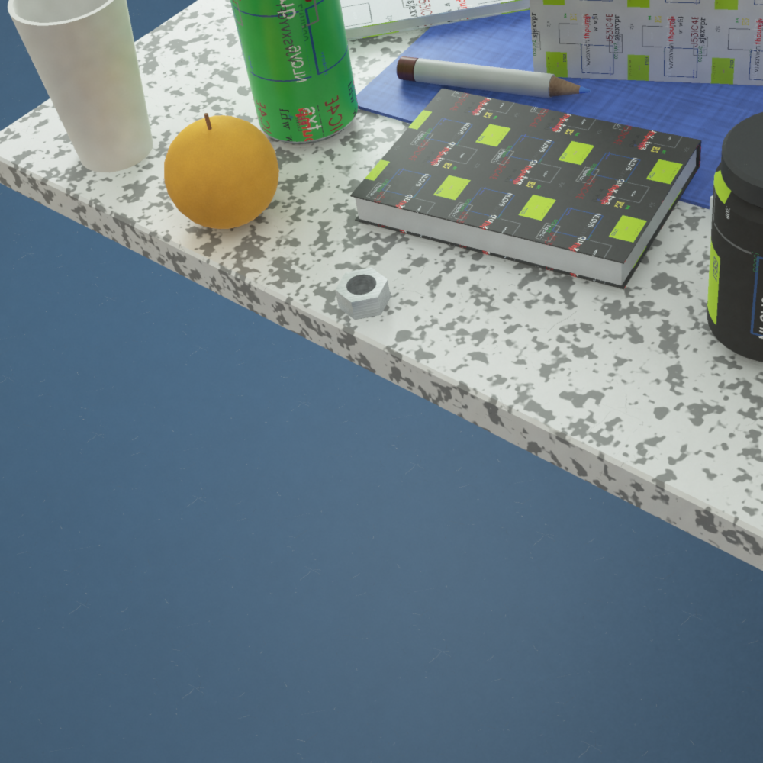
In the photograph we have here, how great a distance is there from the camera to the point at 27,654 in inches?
56.23

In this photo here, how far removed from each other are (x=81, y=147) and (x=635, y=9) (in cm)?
36.0

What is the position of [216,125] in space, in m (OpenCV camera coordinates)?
(-0.096, -0.149, 0.783)

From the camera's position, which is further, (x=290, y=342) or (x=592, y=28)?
(x=290, y=342)

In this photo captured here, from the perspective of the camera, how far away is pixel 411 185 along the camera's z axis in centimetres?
78.7

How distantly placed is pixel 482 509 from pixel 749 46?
0.75m

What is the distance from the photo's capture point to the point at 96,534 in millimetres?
1533

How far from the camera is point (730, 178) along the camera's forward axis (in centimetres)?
61.9

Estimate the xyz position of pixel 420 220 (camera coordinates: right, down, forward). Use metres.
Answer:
(0.023, -0.093, 0.774)

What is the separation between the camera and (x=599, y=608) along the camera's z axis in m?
1.37

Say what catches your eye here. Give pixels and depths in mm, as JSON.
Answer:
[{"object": "nut", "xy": [361, 285], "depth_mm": 754}, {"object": "marker", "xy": [485, 78], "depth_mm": 868}]

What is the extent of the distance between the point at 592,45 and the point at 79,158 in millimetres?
339

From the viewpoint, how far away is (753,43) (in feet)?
2.70

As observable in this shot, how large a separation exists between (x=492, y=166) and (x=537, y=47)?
123mm

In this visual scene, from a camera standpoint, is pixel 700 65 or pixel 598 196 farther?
pixel 700 65

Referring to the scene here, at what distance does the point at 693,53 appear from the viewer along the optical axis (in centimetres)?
83.9

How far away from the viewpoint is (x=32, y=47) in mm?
808

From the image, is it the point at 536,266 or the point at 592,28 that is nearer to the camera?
the point at 536,266
